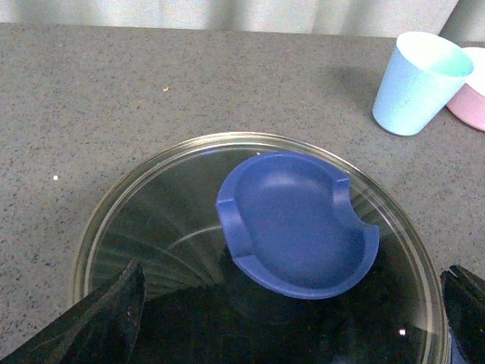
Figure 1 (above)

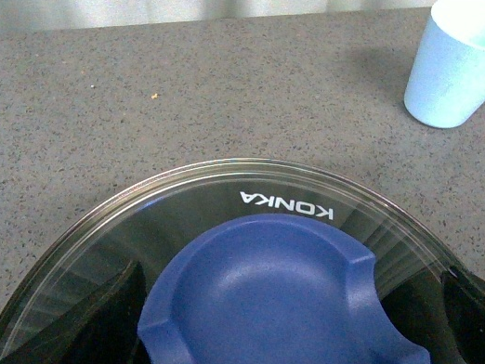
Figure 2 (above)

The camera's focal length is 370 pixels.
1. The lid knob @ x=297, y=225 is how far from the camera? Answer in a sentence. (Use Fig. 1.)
The lid knob @ x=297, y=225 lies at roughly 14 centimetres from the camera.
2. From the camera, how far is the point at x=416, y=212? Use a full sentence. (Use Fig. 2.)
The distance from the camera to the point at x=416, y=212 comes out to 26 centimetres.
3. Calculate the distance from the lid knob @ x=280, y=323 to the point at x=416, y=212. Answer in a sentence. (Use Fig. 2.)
Measured in 3D, the distance from the lid knob @ x=280, y=323 to the point at x=416, y=212 is 21 centimetres.
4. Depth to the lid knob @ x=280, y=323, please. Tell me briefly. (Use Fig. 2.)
The depth of the lid knob @ x=280, y=323 is 8 centimetres.
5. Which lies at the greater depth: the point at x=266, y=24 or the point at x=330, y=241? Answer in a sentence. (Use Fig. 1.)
Of the point at x=266, y=24 and the point at x=330, y=241, the more remote from the camera is the point at x=266, y=24.
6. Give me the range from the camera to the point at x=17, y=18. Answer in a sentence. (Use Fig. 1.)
Measured from the camera, the point at x=17, y=18 is 42 centimetres away.
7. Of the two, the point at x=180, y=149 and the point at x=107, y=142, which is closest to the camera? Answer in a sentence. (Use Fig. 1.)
Of the point at x=180, y=149 and the point at x=107, y=142, the shallower in depth is the point at x=180, y=149.
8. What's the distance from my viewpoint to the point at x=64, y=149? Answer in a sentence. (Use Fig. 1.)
Looking through the camera, the point at x=64, y=149 is about 31 centimetres away.
